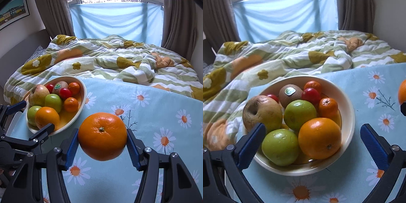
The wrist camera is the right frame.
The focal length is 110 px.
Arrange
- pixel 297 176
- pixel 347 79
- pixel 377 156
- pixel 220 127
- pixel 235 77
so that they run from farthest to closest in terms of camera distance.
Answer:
pixel 235 77, pixel 220 127, pixel 347 79, pixel 297 176, pixel 377 156

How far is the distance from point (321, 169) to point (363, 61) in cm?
69.0

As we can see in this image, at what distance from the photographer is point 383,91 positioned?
221mm

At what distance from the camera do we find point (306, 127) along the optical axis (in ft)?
0.444

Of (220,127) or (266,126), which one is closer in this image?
(266,126)

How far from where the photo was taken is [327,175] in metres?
0.142

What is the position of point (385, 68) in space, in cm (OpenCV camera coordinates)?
(25.5, -10.1, 27.3)

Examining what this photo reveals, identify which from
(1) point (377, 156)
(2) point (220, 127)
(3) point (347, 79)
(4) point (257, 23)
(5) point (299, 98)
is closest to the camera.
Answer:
(1) point (377, 156)

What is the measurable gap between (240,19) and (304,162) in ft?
5.202

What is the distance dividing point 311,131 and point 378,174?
13.7 cm

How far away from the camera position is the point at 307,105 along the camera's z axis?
0.559ft

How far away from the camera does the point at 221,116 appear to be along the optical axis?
492 mm

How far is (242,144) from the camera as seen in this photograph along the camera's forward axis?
0.250ft

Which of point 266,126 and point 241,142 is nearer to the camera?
point 241,142

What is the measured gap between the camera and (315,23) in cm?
116.5

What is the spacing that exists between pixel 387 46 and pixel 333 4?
2.965 ft

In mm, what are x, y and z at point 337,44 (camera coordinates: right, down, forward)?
(224, -390, 670)

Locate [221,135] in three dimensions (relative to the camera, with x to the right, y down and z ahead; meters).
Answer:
(-0.409, 0.177, 0.422)

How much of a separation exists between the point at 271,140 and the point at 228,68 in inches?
27.87

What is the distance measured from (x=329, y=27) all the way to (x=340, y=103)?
1433 millimetres

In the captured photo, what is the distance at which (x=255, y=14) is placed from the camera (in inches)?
37.57

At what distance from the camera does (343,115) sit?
0.187 metres

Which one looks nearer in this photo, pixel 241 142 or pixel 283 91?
pixel 241 142
